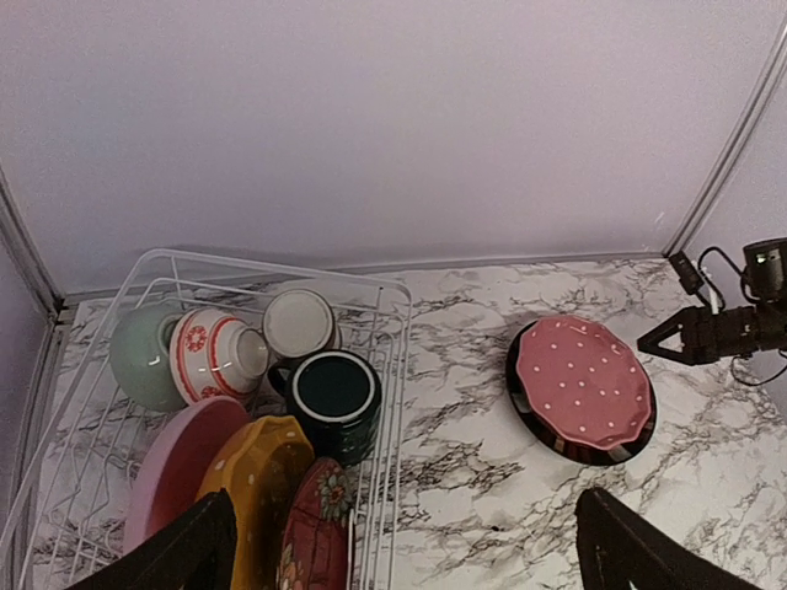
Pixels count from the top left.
**Would the scalloped orange-yellow plate at pixel (258, 479) be cut away before the middle if you cropped the photo bit by bit from its right side?**
no

**Would an arrow drawn from the gripper pointing away from the small pale cup at pixel (300, 322) aim to the left or right?**
right

**Hit the scalloped orange-yellow plate at pixel (258, 479) sideways toward the farthest side edge of the frame. Which way is that, right or left?**
right

